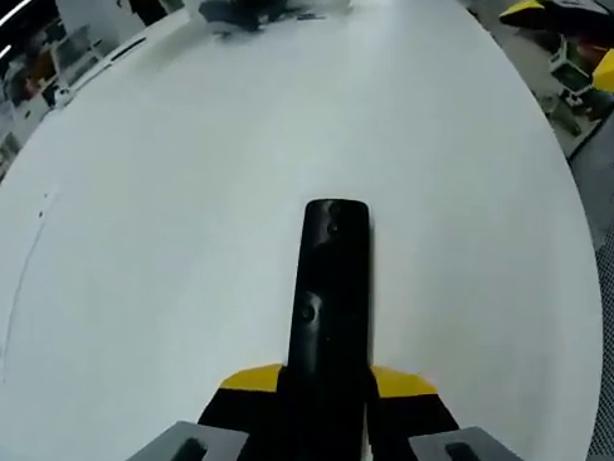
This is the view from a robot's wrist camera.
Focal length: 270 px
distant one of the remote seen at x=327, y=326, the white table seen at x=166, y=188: white table
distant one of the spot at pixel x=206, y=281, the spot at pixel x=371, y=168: spot at pixel x=371, y=168
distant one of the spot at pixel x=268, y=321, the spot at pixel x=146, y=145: spot at pixel x=146, y=145
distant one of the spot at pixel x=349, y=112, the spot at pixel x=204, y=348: spot at pixel x=349, y=112
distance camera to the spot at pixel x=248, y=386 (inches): 3.4
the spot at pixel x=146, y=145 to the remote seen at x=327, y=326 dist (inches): 9.7
